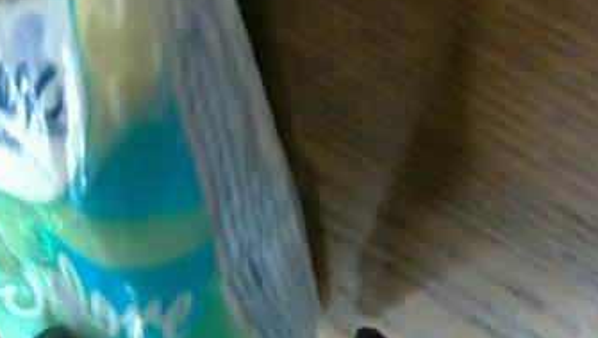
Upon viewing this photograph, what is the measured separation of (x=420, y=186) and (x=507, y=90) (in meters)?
0.019

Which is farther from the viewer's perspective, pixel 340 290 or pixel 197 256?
pixel 340 290

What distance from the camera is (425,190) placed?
0.091 m

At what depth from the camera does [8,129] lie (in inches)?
2.57

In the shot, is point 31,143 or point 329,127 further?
point 329,127

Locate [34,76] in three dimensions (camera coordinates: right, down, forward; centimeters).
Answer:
(-3.0, -1.1, 6.2)

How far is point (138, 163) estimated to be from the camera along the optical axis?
0.219 ft

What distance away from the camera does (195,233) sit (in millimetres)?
73

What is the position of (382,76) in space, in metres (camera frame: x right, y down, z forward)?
(0.011, -0.013, 0.084)

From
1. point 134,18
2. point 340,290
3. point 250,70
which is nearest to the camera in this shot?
point 134,18

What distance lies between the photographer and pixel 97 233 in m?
0.069

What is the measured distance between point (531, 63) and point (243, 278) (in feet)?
0.154

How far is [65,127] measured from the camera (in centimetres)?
6.4

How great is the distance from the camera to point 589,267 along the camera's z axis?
0.301 ft

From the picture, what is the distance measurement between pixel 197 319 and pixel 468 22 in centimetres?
5.3

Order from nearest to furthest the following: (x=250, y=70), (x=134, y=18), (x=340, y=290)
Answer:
1. (x=134, y=18)
2. (x=250, y=70)
3. (x=340, y=290)

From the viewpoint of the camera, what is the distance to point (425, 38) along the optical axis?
80 millimetres

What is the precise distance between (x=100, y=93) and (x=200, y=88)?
0.49 inches

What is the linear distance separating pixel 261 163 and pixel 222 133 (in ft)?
0.036

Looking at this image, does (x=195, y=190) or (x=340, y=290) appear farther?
(x=340, y=290)

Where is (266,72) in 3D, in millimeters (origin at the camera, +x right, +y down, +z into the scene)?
(-5, -15, 87)

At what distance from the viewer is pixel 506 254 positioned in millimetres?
94
